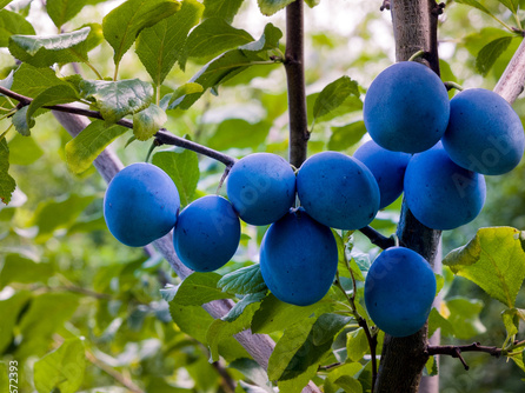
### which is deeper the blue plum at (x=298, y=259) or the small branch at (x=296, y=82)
The small branch.

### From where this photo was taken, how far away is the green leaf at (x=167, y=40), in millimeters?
420 mm.

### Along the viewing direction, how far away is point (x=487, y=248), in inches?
17.0 in.

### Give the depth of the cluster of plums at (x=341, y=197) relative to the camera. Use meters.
0.382 m.

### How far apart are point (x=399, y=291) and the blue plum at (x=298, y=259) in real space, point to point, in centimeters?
4.8 cm.

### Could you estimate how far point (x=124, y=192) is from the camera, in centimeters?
39.9 cm.

